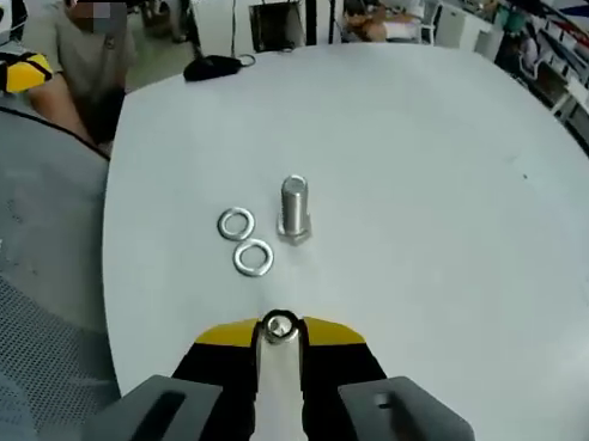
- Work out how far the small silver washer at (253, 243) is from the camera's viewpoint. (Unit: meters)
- Around 0.23 meters.
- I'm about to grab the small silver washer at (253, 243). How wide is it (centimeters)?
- Maybe 3 centimeters.
